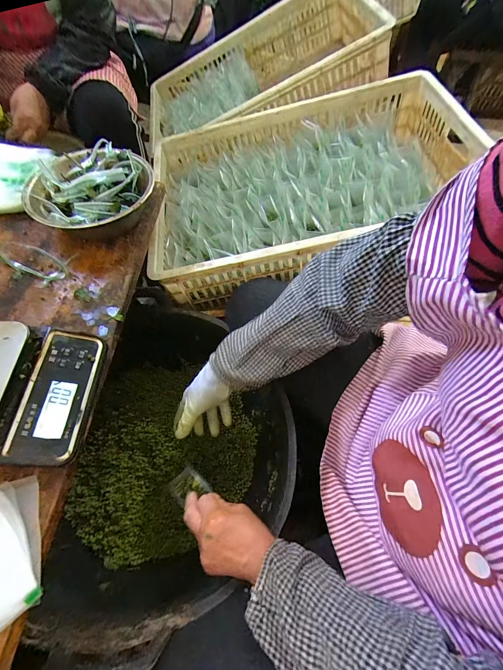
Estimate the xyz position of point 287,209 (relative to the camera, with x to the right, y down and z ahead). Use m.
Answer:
(0.074, -0.260, 0.608)

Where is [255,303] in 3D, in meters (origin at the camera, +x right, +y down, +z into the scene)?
(0.006, -0.054, 0.496)

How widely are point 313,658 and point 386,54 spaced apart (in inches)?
44.96

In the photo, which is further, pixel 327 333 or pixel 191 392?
pixel 191 392

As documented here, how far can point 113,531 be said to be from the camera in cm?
49.0

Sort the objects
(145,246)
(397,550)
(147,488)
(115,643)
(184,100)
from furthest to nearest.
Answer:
(184,100), (147,488), (145,246), (115,643), (397,550)

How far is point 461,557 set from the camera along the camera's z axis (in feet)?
0.808

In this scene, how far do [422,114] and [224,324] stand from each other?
71.2cm

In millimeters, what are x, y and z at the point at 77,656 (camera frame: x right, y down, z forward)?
(-185, 342, 312)

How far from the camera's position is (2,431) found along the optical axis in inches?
11.51

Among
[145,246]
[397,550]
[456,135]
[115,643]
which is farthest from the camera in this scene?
[456,135]

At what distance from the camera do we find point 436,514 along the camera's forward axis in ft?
0.885

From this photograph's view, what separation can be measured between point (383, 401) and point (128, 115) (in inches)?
32.12

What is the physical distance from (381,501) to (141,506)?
1.349 ft

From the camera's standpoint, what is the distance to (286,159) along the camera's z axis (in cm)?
63.6

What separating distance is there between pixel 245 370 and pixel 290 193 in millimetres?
391

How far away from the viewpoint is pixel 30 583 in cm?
26.3

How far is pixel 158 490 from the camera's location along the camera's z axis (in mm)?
536

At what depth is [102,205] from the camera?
446 millimetres

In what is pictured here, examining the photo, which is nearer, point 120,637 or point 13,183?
point 120,637

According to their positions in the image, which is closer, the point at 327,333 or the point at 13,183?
the point at 327,333

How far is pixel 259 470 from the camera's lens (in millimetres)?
510

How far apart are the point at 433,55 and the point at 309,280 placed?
262.8 centimetres
